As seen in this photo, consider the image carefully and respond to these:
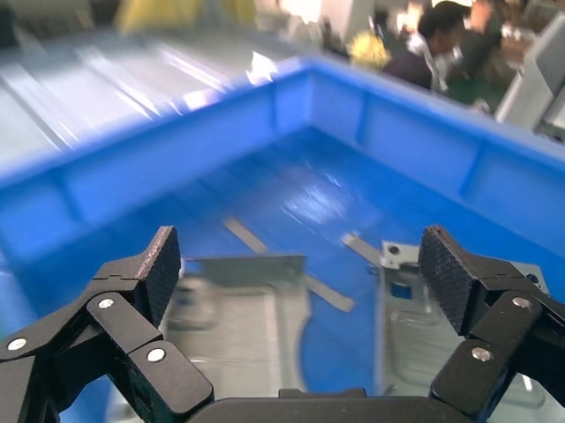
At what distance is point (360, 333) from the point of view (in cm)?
29.6

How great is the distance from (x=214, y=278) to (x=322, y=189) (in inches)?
6.38

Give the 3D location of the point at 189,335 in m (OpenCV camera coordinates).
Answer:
(-0.070, 0.093, 0.286)

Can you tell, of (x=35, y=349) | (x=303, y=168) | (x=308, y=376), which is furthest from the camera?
(x=303, y=168)

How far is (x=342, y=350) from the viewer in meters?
0.285

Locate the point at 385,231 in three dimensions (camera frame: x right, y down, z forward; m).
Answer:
(0.102, 0.020, 0.381)

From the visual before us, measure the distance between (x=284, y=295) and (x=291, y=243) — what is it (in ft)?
0.194

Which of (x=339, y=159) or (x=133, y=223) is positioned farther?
(x=339, y=159)

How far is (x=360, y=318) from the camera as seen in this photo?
0.306 meters

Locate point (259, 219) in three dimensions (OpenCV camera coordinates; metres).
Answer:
(-0.023, 0.008, 0.384)

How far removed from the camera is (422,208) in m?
0.406

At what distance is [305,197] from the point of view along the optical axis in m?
0.412

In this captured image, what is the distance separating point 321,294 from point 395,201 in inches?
5.89

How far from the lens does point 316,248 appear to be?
36.0cm

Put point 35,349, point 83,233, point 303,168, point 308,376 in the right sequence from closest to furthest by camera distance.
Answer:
1. point 35,349
2. point 308,376
3. point 83,233
4. point 303,168

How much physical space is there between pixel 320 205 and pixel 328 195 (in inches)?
0.81

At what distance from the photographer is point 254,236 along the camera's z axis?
0.368 metres

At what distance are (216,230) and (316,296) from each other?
117 millimetres

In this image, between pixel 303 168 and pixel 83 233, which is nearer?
pixel 83 233

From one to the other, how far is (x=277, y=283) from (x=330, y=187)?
0.144 m

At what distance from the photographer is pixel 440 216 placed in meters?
0.397

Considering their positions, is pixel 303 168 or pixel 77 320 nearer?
pixel 77 320

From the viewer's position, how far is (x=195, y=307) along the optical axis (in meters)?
0.304
